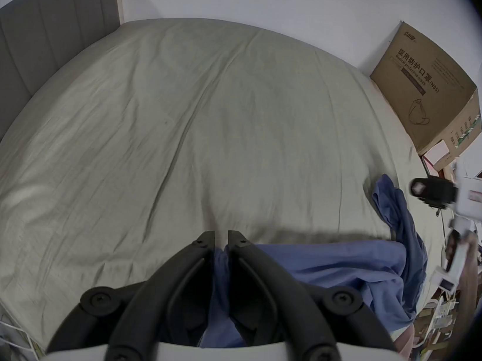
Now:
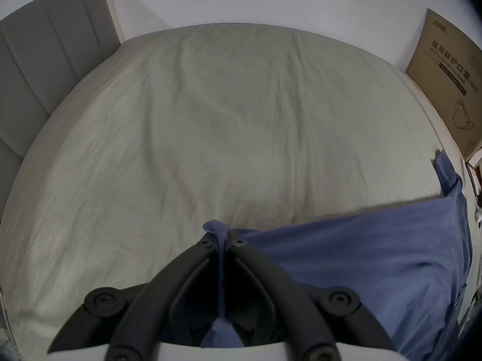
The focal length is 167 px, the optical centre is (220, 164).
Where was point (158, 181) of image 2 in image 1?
[133, 92]
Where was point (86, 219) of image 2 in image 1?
[86, 110]
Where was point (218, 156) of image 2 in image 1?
[167, 83]
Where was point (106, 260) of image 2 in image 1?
[92, 125]
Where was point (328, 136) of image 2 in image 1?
[238, 82]
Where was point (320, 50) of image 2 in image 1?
[270, 44]
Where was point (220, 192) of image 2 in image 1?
[163, 96]
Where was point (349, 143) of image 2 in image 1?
[253, 87]
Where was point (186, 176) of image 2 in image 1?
[148, 90]
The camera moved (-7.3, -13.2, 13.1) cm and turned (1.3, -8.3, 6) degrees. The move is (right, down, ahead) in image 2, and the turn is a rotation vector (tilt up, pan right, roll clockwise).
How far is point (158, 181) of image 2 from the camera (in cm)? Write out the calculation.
Match in image 1: (133, 92)
Lens distortion: too large to triangulate
Estimated depth ≈ 16.2 cm
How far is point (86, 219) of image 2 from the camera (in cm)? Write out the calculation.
Match in image 1: (86, 110)
Lens distortion: too large to triangulate
Estimated depth ≈ 14.1 cm
